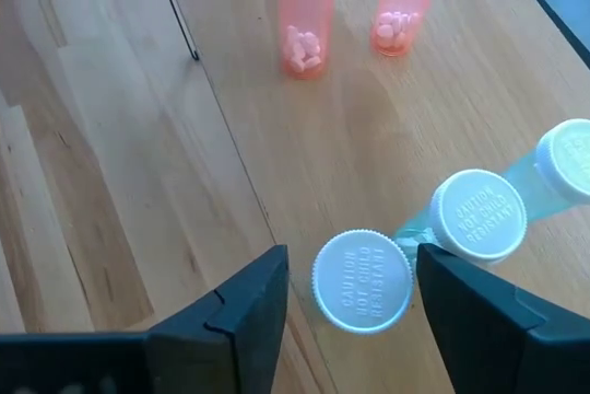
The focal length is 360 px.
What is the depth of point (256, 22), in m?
0.187
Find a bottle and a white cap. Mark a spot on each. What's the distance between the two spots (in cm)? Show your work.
Bottle: at (309, 49), depth: about 16.9 cm
White cap: at (363, 273), depth: about 9.3 cm
Gap across the image: about 9.2 cm
Depth gap = 16.9 - 9.3 = 7.6 cm
Total distance = sqrt(gap across the image^2 + depth gap^2) = sqrt(9.2^2 + 7.6^2) = 11.9 cm
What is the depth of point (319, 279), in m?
0.093
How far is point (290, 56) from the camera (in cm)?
17.2
